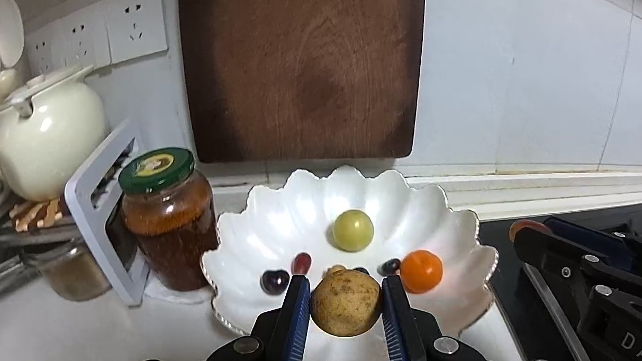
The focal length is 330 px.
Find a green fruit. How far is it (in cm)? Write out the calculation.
Location: (353, 229)
Opposite edges: (353, 209), (353, 251)
Size in pixels = 251 - 209 = 42 px
True size ≈ 4.8 cm
Depth = focal length × true size / size in pixels = 330 × 4.8 / 42 = 37.7 cm
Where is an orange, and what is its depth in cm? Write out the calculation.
Location: (421, 270)
Opposite edges: (414, 250), (428, 291)
Size in pixels = √((428 - 414)² + (291 - 250)²) = 43 px
True size ≈ 4.4 cm
Depth = focal length × true size / size in pixels = 330 × 4.4 / 43 = 33.8 cm
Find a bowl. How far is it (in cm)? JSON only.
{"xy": [282, 222], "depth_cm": 38.8}
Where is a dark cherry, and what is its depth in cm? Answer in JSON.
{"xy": [273, 280], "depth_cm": 31.8}
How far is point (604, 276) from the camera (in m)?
0.092
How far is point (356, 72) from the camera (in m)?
0.337
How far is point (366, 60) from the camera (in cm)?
32.9
